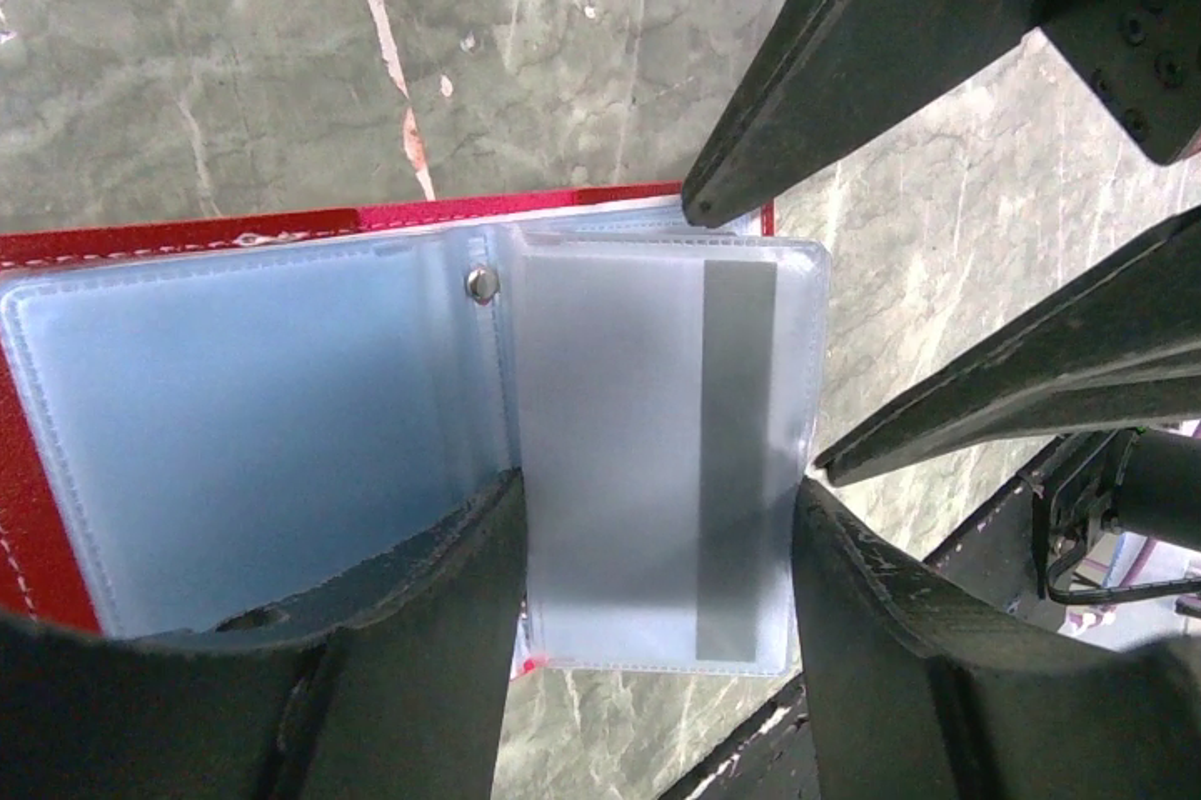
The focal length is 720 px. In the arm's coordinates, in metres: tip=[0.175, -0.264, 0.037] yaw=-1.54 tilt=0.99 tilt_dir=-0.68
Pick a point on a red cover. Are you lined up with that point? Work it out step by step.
Red cover: pixel (34, 579)
Going straight down, the gripper lands at: (664, 488)
Error right in the picture ≈ -0.097 m
Error up in the picture ≈ 0.002 m
Picture right, in the arm's axes = (cos(yaw), sin(yaw)) = (cos(-1.54), sin(-1.54)) = (0.031, -1.000)
Picture up, in the arm's axes = (-sin(yaw), cos(yaw)) = (1.000, 0.031)
Move = error right · picture right + error up · picture up = -0.097 · (0.031, -1.000) + 0.002 · (1.000, 0.031) = (-0.001, 0.097) m
New position = tip + move = (0.175, -0.264) + (-0.001, 0.097) = (0.174, -0.167) m
Distance to move = √((-0.001)² + 0.097²) = 0.097 m
Lined up (within 0.02 m)? 0.097 ≥ 0.02, so no
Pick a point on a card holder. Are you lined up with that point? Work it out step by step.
Card holder: pixel (276, 392)
Going straight down, the gripper lands at: (664, 488)
Error right in the picture ≈ -0.065 m
Error up in the picture ≈ 0.025 m
Picture right, in the arm's axes = (cos(yaw), sin(yaw)) = (cos(-1.54), sin(-1.54)) = (0.031, -1.000)
Picture up, in the arm's axes = (-sin(yaw), cos(yaw)) = (1.000, 0.031)
Move = error right · picture right + error up · picture up = -0.065 · (0.031, -1.000) + 0.025 · (1.000, 0.031) = (0.023, 0.066) m
New position = tip + move = (0.175, -0.264) + (0.023, 0.066) = (0.198, -0.198) m
Distance to move = √(0.023² + 0.066²) = 0.070 m
Lined up (within 0.02 m)? 0.070 ≥ 0.02, so no
